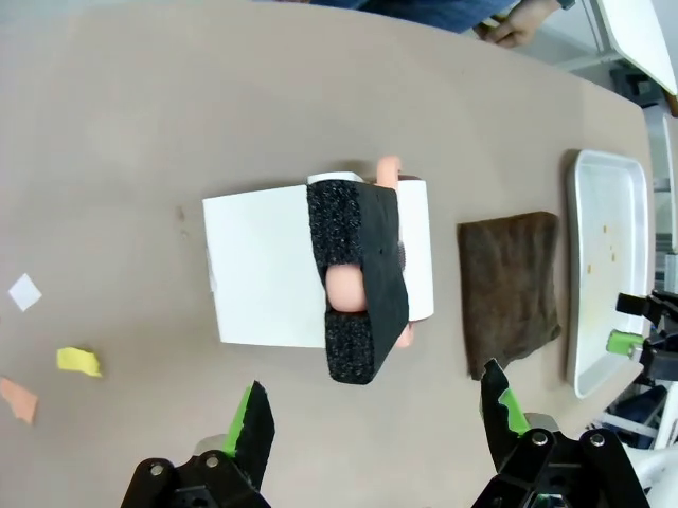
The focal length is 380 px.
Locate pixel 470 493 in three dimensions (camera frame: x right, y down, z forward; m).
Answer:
(0.172, 0.305, 0.415)

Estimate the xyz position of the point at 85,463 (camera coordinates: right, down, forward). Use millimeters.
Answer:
(-194, 155, 218)

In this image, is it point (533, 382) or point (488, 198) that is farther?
point (533, 382)

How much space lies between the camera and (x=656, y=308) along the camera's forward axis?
0.327 meters

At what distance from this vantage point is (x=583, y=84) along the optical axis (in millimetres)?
481

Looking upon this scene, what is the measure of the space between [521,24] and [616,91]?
296.2 centimetres

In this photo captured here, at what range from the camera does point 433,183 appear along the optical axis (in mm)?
343

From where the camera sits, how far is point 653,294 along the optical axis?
1.147 ft

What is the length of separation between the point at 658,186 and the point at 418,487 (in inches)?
81.83

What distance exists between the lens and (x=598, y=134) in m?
0.500

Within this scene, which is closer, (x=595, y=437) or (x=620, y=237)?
(x=595, y=437)

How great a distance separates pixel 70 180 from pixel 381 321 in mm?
219

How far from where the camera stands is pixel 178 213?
246mm

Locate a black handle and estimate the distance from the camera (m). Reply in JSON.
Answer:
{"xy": [384, 254], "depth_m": 0.167}

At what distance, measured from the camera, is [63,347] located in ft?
0.696

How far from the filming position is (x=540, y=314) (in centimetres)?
42.0

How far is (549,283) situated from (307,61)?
37.7 centimetres
